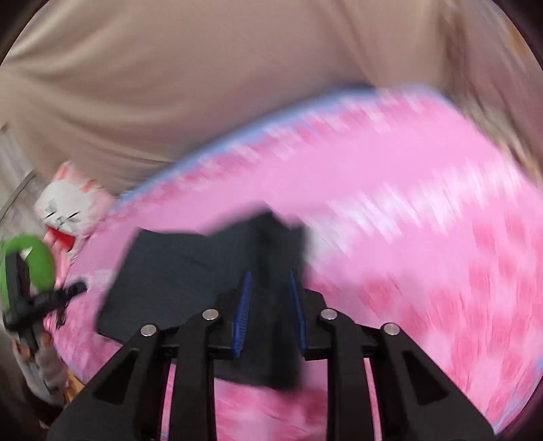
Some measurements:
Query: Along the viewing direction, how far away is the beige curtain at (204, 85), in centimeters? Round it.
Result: 38 cm
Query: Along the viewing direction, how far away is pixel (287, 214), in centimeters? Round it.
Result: 26 cm
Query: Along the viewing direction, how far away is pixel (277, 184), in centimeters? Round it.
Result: 30 cm
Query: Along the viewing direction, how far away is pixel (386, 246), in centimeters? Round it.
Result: 18 cm
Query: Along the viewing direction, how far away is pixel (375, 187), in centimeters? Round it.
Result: 23 cm
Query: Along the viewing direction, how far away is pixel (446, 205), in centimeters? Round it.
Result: 17 cm
